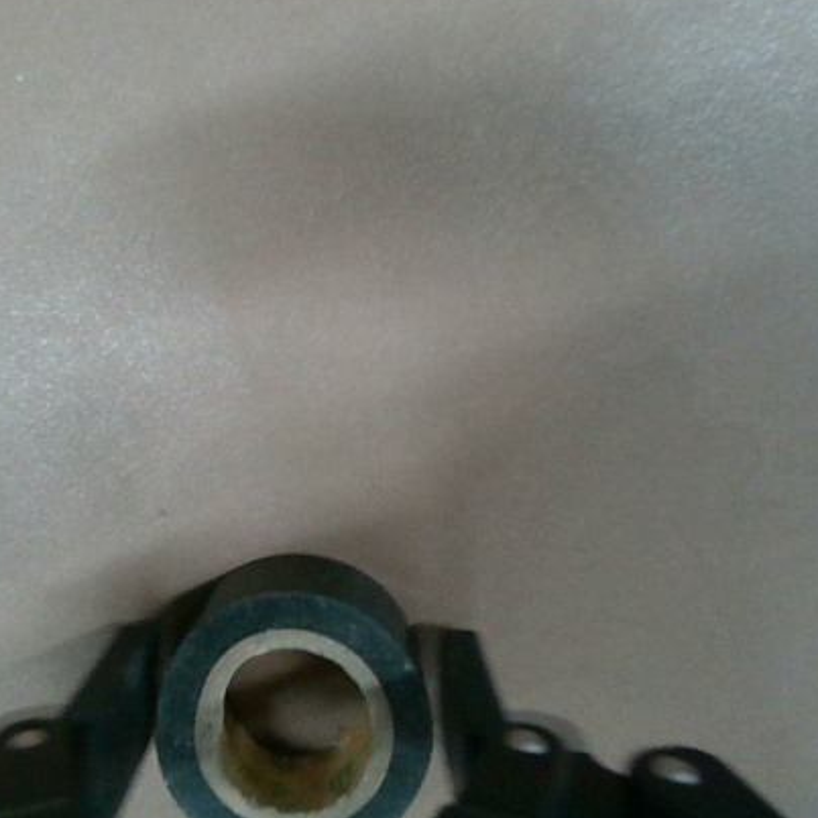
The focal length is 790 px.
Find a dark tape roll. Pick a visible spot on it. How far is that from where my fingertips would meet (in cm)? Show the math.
Where the fingertips would meet: at (296, 701), depth ≈ 16.4 cm
Dark tape roll: at (273, 806), depth ≈ 13.8 cm
Ahead = object depth - fingertip depth = 13.8 - 16.4 = -2.6 cm
Right of the fingertips ≈ -0.2 cm
Down from the fingertips ≈ 0.9 cm
Straight-line distance = √(ahead² + right² + down²) = √((-2.6)² + (-0.2)² + 0.9²) = 2.8 cm
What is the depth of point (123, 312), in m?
0.138
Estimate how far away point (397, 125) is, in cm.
13.4
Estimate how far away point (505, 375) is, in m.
0.142
